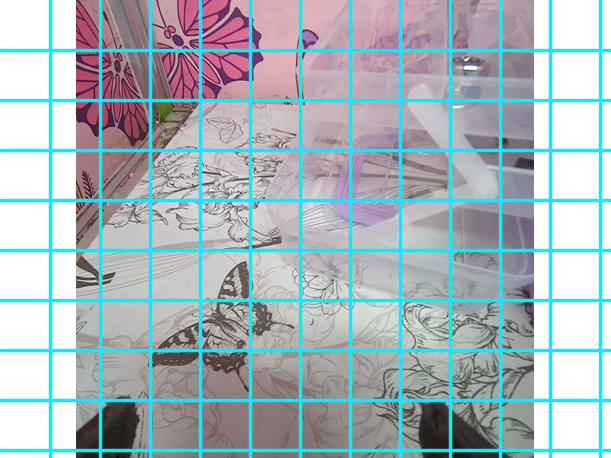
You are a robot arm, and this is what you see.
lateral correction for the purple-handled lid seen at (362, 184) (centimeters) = 8 to the right
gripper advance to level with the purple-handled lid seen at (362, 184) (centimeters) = 21
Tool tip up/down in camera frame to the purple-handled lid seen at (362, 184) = up
